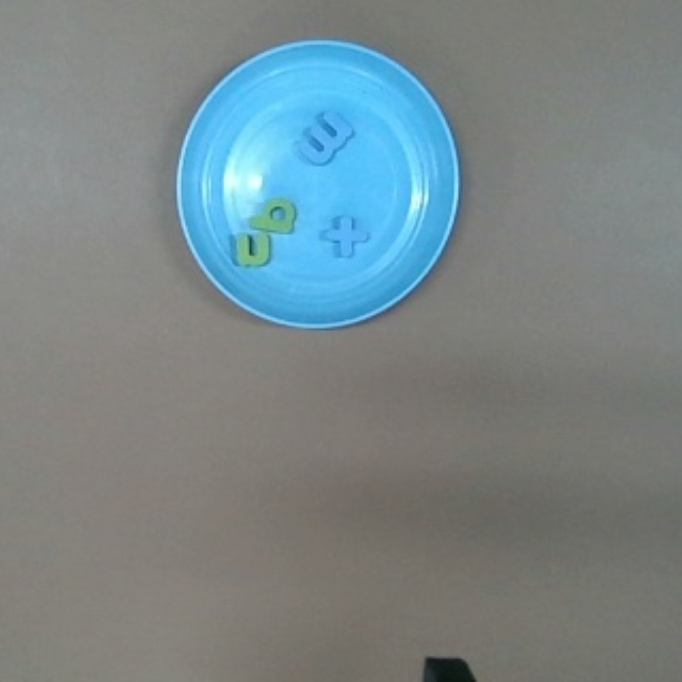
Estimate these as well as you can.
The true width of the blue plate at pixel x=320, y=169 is 7.8 in.
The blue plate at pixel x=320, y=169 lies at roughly 23.6 in from the camera.
